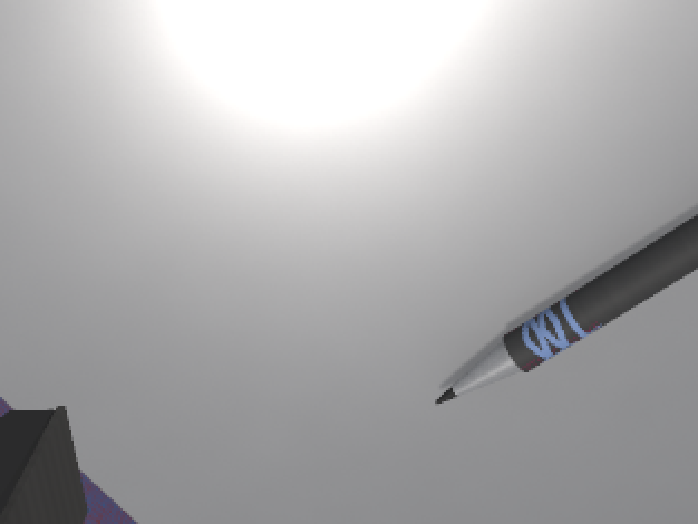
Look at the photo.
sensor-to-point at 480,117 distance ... 242 millimeters.
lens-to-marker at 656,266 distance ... 247 millimeters.
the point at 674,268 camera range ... 246 millimeters.
